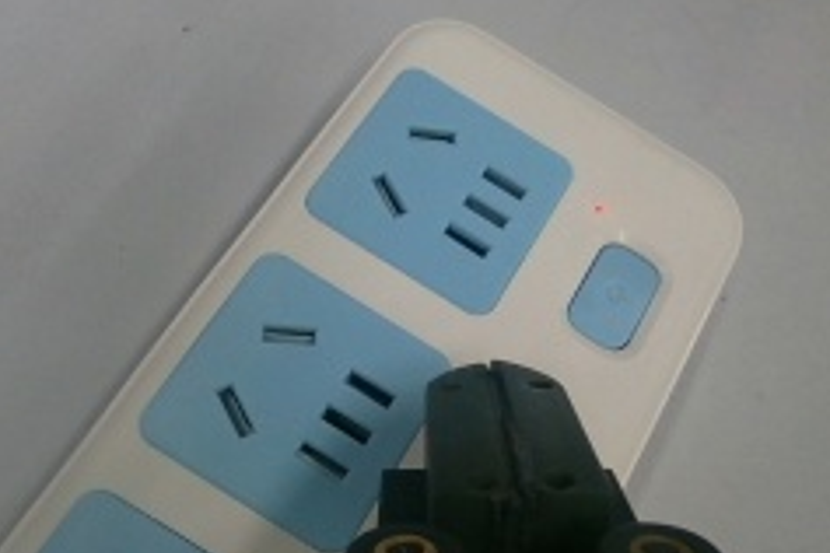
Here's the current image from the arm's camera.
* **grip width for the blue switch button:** 0.011 m
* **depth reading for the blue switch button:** 0.121 m
